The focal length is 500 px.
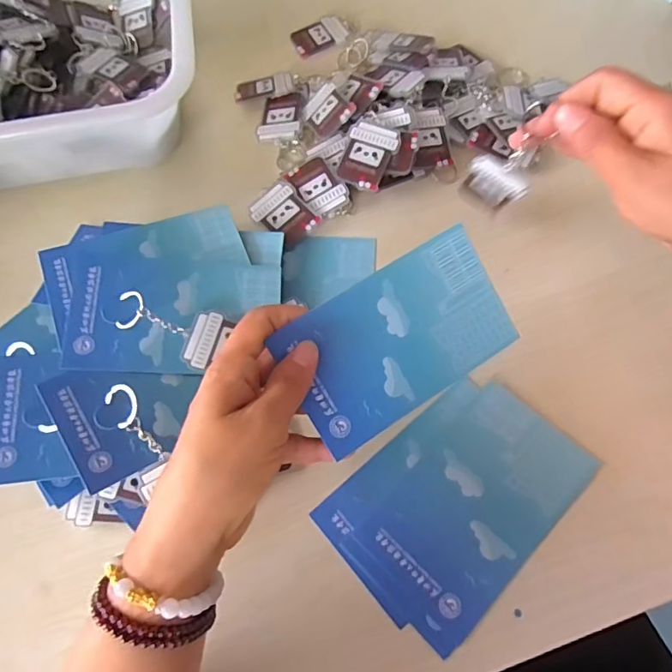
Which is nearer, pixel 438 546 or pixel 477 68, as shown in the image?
pixel 438 546

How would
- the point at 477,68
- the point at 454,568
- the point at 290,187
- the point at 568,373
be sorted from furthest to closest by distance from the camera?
the point at 477,68
the point at 290,187
the point at 568,373
the point at 454,568

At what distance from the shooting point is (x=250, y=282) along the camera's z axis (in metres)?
0.350

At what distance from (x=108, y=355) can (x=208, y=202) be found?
0.191m

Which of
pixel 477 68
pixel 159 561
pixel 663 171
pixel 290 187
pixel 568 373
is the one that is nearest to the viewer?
pixel 159 561

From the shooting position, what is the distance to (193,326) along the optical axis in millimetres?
328

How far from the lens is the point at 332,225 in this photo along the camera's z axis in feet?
1.272

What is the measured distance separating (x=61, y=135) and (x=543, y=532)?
0.418m

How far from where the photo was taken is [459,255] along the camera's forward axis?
0.959 feet

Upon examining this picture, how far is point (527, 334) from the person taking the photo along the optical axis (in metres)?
0.358

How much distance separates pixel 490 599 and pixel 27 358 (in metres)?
0.313

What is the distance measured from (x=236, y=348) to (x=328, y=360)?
55mm

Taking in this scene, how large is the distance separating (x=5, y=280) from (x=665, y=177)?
0.446 meters

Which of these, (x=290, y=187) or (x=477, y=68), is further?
(x=477, y=68)

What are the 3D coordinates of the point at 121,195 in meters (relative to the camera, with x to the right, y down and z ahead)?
(-0.186, -0.122, 0.434)

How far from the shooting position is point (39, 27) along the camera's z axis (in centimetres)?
43.3

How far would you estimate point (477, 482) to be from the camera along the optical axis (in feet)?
0.990

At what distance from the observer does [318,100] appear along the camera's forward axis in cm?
42.4

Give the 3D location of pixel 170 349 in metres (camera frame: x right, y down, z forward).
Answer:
(-0.108, 0.009, 0.327)

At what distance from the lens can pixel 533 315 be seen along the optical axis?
358 mm

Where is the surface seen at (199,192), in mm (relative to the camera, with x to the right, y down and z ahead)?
(-123, -129, 452)

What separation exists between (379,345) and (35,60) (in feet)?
1.283

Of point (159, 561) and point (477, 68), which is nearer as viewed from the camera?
point (159, 561)
